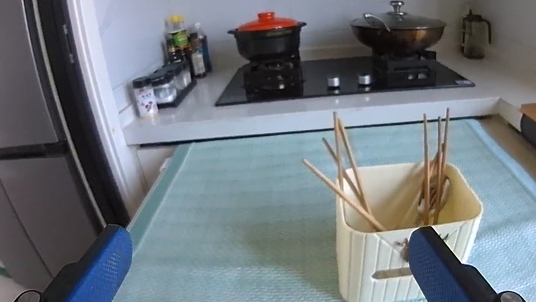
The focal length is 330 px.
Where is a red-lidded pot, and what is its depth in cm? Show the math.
Pixel: (269, 35)
Endpoints: (235, 39), (300, 30)
Apparent size = sqrt((300 - 235)^2 + (39 - 30)^2) = 66 px
Real size ≈ 20.4 cm
Depth = focal length * real size / apparent size = 330 * 20.4 / 66 = 102.0 cm
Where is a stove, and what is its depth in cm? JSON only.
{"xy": [281, 77], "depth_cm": 101.8}
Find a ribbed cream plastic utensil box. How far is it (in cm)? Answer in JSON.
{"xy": [373, 269], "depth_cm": 32.7}
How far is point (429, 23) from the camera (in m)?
0.895
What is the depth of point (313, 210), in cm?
55.0
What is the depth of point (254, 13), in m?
1.262
